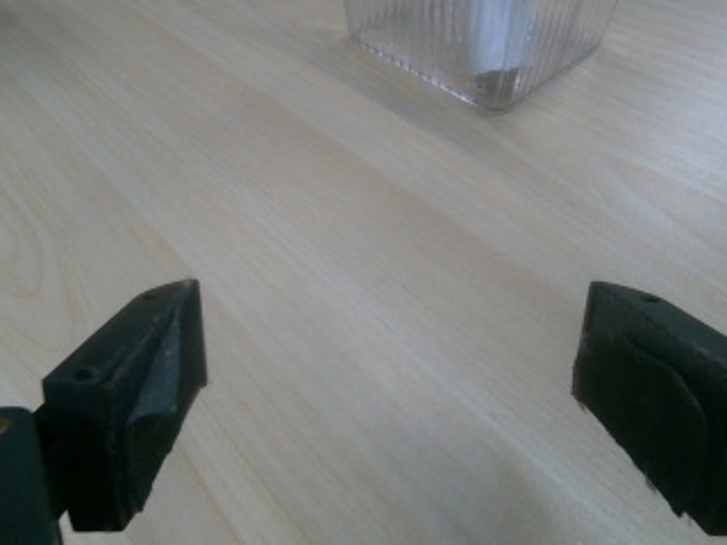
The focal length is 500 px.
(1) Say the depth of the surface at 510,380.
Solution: 146 millimetres.
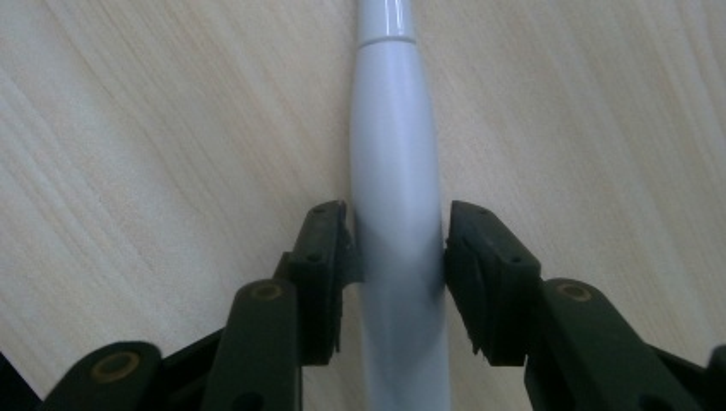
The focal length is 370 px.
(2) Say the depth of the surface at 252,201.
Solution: 120 millimetres.
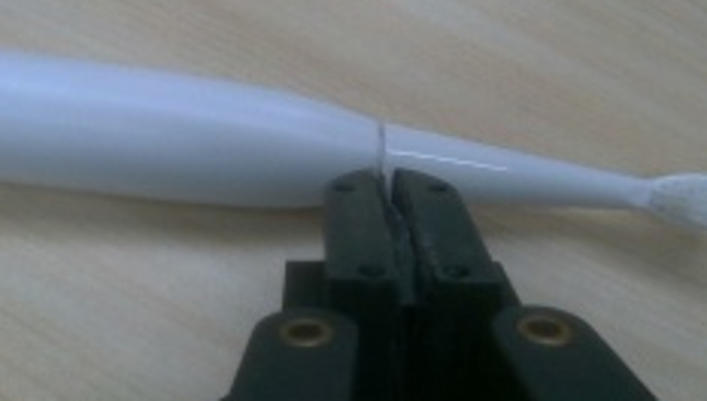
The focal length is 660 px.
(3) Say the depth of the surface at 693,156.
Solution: 165 millimetres.
